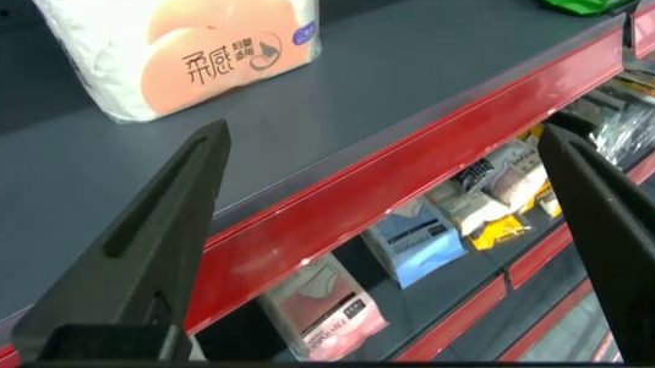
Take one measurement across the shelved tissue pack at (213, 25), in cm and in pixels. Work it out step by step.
True span: about 15.7 cm
Edges: (48, 25), (317, 25)
Apparent span = 317 - 48 = 269 px
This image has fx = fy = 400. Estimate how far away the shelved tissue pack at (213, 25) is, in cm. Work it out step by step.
Distance from the camera = focal length * true span / apparent span = 400 * 15.7 / 269 = 23.3 cm
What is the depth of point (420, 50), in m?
0.313
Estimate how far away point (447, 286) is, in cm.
63.5
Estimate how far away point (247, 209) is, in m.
0.205
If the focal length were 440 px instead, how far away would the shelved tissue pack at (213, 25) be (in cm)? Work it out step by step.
Distance from the camera = focal length * true span / apparent span = 440 * 15.7 / 269 = 25.7 cm
